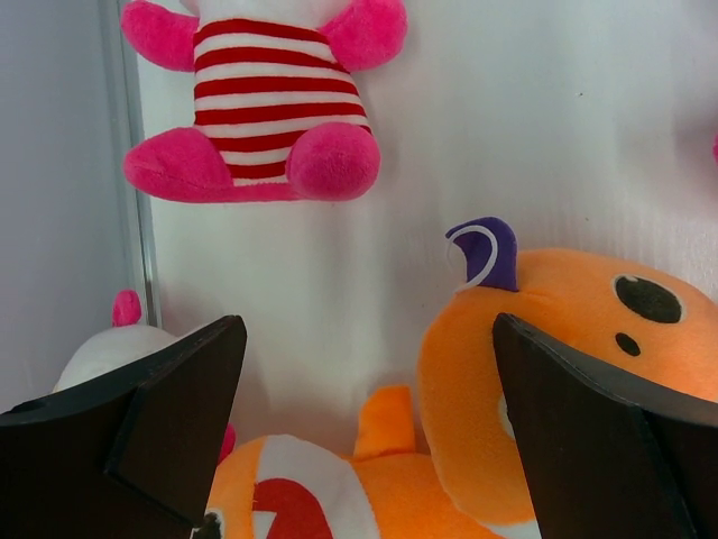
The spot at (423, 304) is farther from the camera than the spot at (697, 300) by 9.9 centimetres.
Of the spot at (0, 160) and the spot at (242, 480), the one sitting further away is the spot at (0, 160).
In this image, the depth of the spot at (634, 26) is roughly 19.8 centimetres.
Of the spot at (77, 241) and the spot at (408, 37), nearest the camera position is the spot at (408, 37).
